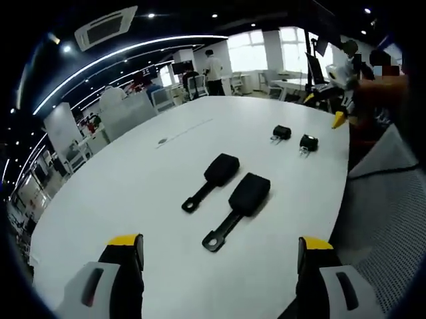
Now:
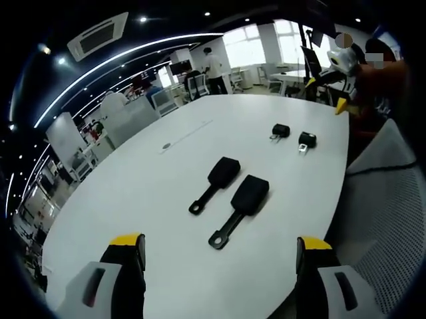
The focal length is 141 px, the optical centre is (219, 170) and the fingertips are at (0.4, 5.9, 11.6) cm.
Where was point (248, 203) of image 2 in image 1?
[248, 202]
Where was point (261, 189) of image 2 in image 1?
[262, 188]
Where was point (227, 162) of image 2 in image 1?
[226, 159]
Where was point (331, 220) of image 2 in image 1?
[335, 223]
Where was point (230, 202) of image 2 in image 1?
[228, 200]
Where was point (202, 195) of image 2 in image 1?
[197, 191]
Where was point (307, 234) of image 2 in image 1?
[308, 234]
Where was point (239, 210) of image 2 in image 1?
[238, 209]
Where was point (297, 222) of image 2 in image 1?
[299, 224]
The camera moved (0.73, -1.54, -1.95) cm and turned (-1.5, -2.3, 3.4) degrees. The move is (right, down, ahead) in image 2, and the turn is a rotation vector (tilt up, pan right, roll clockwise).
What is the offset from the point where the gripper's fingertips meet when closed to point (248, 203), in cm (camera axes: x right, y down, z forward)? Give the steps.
In image 1: (248, 202)
Lens distortion: small
With the camera's turn undone = (248, 202) rotated by (1.5, 2.3, -3.4) degrees = (256, 196)
Shift in x = 256 - 248 = 8 px, too small to triangulate
Depth ≈ 24.3 cm
Right of the camera ≈ 5.1 cm
Down from the camera ≈ 5.9 cm
Offset = (right, down, depth) - fingertips = (5.1, 5.9, 24.3) - (0.4, 5.9, 11.6) = (4.7, 0.0, 12.7) cm
Would closing now pinch that exact spot? no
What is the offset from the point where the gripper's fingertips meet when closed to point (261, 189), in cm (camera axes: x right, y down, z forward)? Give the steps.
In image 1: (262, 188)
Lens distortion: small
With the camera's turn undone = (262, 188) rotated by (1.5, 2.3, -3.4) degrees = (269, 182)
Shift in x = 269 - 261 = 8 px, too small to triangulate
Depth ≈ 25.3 cm
Right of the camera ≈ 7.7 cm
Down from the camera ≈ 3.5 cm
Offset = (right, down, depth) - fingertips = (7.7, 3.5, 25.3) - (0.4, 5.9, 11.6) = (7.3, -2.4, 13.7) cm
Would closing now pinch that exact spot? no
